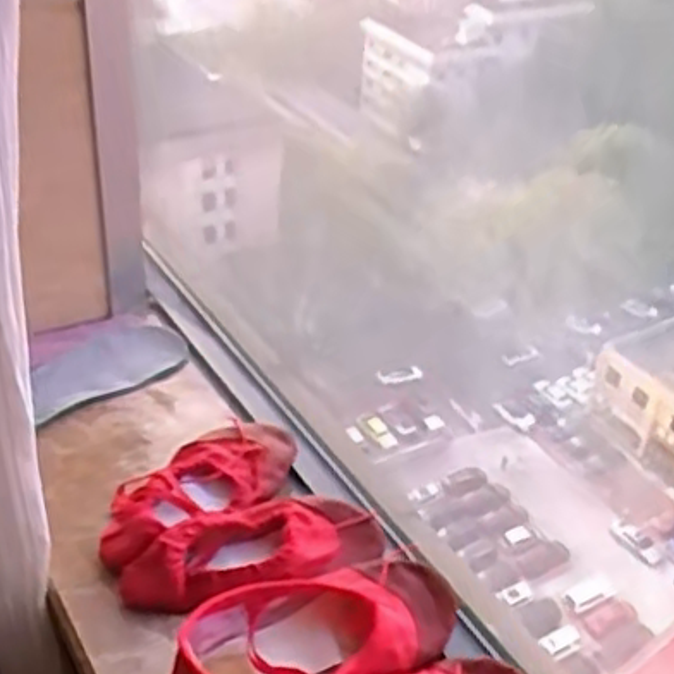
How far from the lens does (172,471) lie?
0.697m

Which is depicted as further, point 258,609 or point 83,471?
point 83,471

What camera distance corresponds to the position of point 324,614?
60.9 centimetres

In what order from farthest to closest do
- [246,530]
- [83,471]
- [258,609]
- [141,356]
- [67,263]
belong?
[67,263] > [141,356] > [83,471] > [246,530] > [258,609]

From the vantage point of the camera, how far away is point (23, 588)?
0.629 m

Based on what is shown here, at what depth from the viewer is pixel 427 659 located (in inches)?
22.54

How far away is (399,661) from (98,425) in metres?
0.329

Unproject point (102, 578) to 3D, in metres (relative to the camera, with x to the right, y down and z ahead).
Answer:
(-0.155, 0.160, 0.642)

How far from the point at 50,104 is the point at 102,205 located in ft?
0.441

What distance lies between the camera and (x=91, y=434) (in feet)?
2.507

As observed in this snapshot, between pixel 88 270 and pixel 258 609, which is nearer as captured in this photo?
pixel 258 609

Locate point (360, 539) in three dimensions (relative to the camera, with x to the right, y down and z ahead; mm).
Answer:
(16, 138, 655)

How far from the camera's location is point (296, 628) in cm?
60.7

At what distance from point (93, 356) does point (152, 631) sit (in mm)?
275

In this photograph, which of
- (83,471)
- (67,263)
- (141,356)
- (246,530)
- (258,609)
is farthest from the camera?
(67,263)

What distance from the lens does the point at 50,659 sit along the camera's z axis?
65.1 centimetres

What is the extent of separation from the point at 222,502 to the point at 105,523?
0.081 meters

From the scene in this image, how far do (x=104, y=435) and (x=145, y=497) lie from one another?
0.106 m

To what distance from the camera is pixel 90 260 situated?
36.89 inches

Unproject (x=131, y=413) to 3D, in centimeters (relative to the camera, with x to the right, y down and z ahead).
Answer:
(-16.6, 6.2, 78.5)

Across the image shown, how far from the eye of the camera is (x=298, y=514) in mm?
648

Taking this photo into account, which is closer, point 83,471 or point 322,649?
point 322,649

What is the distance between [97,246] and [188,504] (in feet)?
1.142
